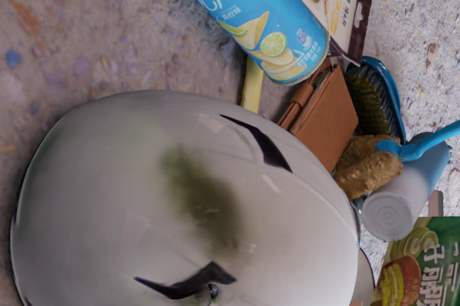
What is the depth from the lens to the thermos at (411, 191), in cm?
89.4
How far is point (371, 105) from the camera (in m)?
0.821
